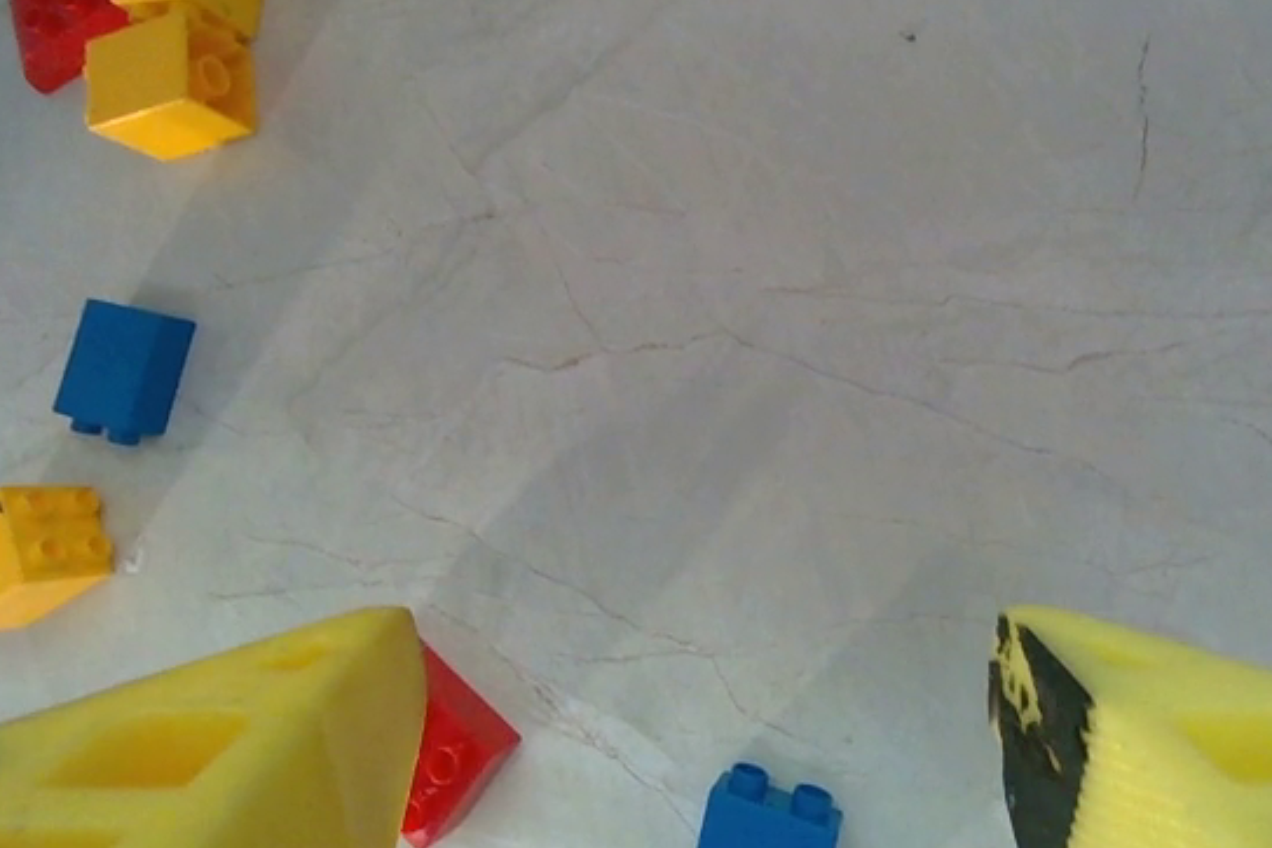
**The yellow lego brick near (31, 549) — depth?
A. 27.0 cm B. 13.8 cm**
A

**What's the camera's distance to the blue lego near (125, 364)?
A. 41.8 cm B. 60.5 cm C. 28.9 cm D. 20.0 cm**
C

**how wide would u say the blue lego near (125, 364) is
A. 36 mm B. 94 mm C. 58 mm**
A

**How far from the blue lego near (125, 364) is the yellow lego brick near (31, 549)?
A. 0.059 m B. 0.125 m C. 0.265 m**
A

